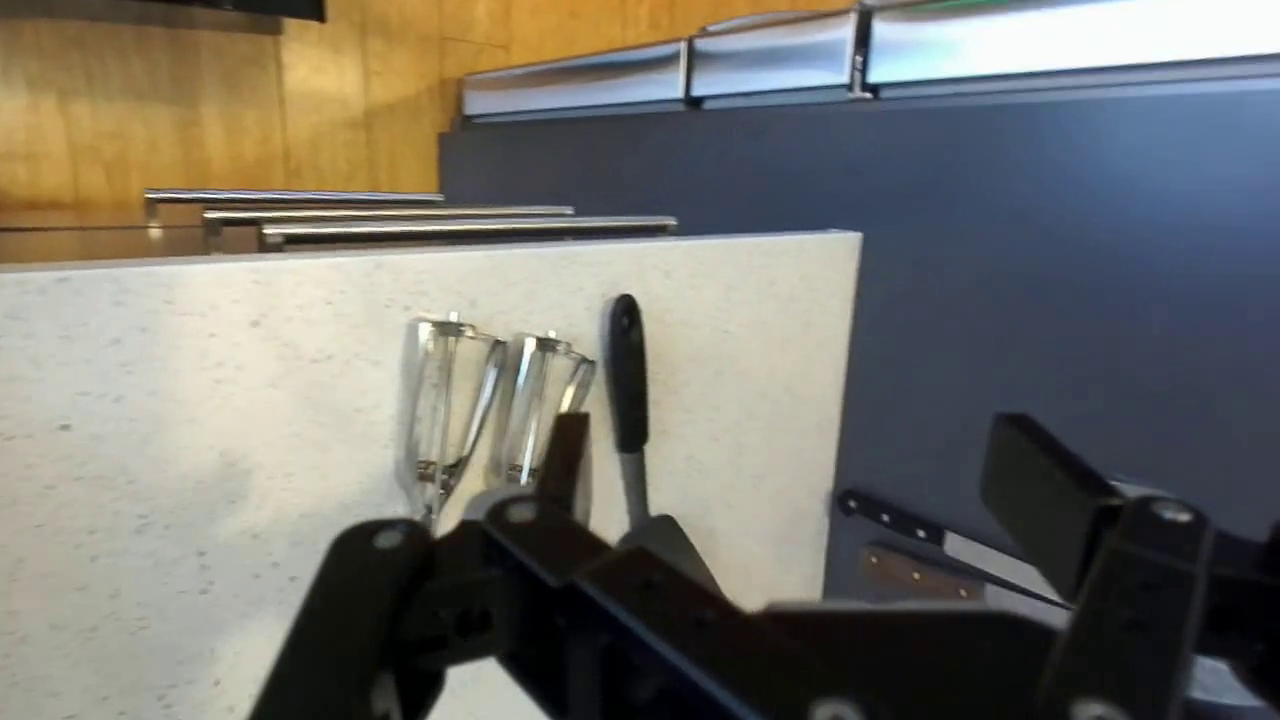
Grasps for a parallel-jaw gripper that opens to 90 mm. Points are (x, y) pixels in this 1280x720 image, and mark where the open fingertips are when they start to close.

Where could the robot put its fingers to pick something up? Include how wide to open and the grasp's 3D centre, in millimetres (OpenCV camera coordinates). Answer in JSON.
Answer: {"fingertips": [[590, 410], [657, 377]], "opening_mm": 63, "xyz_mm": [-14, 21, 519]}

